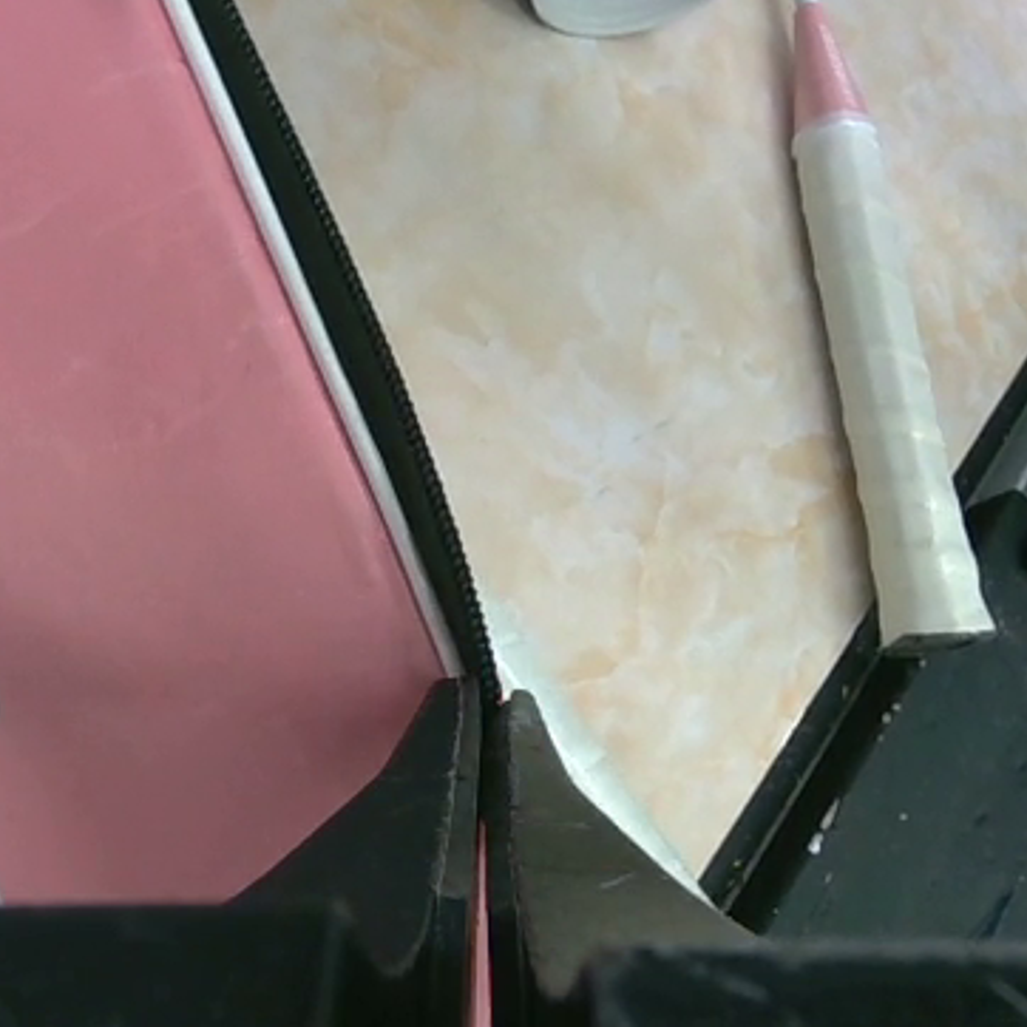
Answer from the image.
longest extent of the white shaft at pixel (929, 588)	161 mm
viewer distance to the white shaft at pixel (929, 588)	300 mm
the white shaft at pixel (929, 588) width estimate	24 mm
